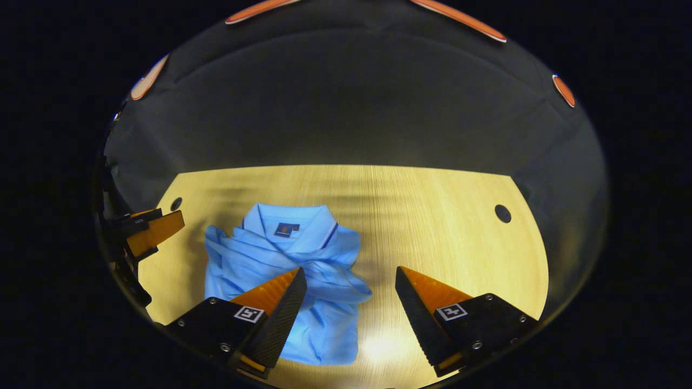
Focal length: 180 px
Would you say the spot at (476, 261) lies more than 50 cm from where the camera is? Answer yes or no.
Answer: no
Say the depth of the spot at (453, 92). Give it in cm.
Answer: 18.3 cm
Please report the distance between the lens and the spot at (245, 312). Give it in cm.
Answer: 6.1 cm
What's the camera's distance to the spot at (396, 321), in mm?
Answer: 172 mm
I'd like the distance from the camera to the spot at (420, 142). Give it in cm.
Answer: 30.1 cm
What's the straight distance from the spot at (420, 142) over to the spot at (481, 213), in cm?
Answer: 20.6 cm
